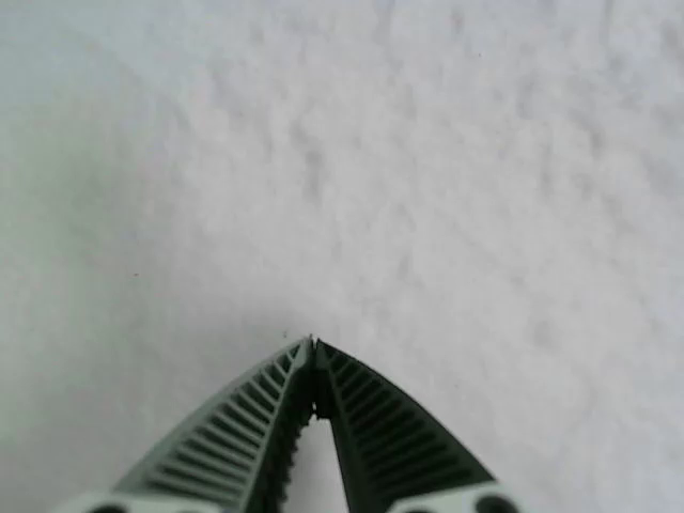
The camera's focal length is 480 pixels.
<question>How far back from the lens is the point at <433, 344>?</question>
<answer>5.0in</answer>
<question>How much is the distance from the point at <371, 165> to the point at <397, 286>?</question>
<answer>1.4in</answer>
<question>distance camera the point at <503, 317></question>
<answer>5.0in</answer>
<question>How far does the point at <527, 350> sit from the point at <292, 343>?</question>
<answer>2.4in</answer>
<question>depth of the point at <292, 343></question>
<answer>5.2in</answer>
<question>Find the real distance, not the image one, between the point at <503, 317> and the point at <117, 421>.</question>
<answer>4.3in</answer>
<question>How far away does the point at <371, 165> sit from the point where this was shot?</question>
<answer>5.4in</answer>
<question>Estimate depth: the point at <117, 421>.</question>
<answer>5.3in</answer>
